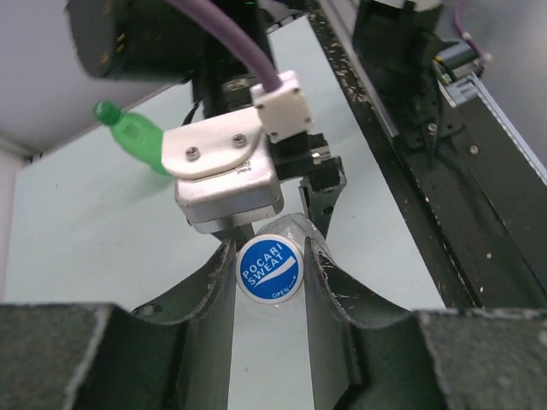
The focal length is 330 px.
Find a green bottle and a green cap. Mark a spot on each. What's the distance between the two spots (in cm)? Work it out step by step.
Green bottle: pixel (133, 131), depth ~ 47.7 cm
Green cap: pixel (107, 111), depth ~ 43.6 cm
Gap across the image ~ 2.6 cm
Depth gap = 47.7 - 43.6 = 4.1 cm
Straight-line distance = sqrt(gap across the image**2 + depth gap**2) = sqrt(2.6**2 + 4.1**2) = 4.9 cm
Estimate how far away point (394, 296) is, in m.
0.38
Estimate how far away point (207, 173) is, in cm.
13.4
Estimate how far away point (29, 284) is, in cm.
60.2
